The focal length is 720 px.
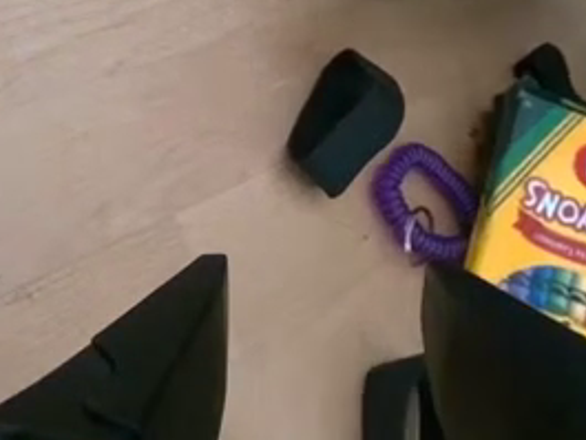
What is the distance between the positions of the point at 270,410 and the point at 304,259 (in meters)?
0.052

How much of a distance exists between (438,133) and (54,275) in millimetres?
175

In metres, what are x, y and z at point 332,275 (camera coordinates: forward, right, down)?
(0.254, 0.013, 0.019)

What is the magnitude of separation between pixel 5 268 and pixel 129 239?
0.122 ft

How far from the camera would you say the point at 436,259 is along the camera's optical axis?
282 mm

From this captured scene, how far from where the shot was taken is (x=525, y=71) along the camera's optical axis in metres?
0.343

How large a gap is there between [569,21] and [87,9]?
0.276m

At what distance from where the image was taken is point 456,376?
0.094 m

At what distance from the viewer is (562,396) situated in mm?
70

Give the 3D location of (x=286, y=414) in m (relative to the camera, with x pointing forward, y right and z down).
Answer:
(0.229, -0.003, 0.060)

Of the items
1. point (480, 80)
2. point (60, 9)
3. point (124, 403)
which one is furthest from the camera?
point (480, 80)

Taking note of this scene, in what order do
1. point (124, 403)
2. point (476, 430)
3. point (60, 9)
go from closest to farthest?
point (124, 403)
point (476, 430)
point (60, 9)

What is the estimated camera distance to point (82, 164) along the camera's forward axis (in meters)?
0.208

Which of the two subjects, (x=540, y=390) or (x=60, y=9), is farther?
(x=60, y=9)

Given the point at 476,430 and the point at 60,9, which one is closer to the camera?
the point at 476,430

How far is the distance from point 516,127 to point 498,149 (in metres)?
0.011

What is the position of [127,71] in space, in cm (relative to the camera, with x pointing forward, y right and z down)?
(22.3, -5.3, -4.7)

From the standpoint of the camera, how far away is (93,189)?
209mm

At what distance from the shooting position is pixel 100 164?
8.34 inches

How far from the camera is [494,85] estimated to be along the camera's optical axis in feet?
1.100

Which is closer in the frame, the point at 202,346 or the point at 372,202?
the point at 202,346

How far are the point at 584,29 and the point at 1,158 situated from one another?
1.070 ft

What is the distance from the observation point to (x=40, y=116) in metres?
0.204
